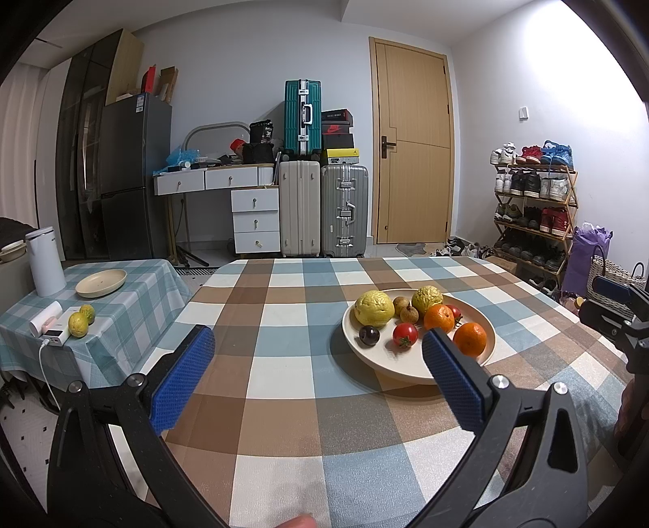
the surface at (276, 122) z distance from camera:
1.94 meters.
lens-to-surface at (444, 198) distance:
2.52 meters.
lens-to-surface at (304, 275) distance:
0.51 meters.
the surface at (395, 52) distance to camera:
1.95 meters.
which farther the surface at (231, 318) or the surface at (495, 172):
The surface at (495, 172).
lens-to-surface at (330, 458) distance:
0.14 meters.
